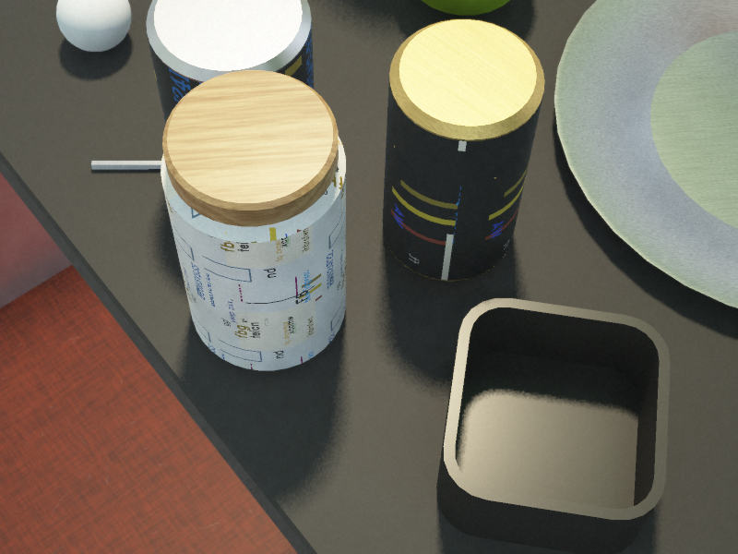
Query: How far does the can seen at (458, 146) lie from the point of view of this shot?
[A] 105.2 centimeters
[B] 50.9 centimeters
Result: [B] 50.9 centimeters
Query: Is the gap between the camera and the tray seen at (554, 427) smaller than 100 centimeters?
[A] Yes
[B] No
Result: [A] Yes
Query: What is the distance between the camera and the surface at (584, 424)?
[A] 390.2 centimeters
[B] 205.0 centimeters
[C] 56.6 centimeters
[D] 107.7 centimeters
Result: [C] 56.6 centimeters
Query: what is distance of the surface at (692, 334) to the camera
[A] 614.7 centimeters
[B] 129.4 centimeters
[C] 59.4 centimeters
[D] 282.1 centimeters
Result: [C] 59.4 centimeters
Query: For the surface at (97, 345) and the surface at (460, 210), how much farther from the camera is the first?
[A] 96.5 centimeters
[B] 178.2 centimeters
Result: [A] 96.5 centimeters
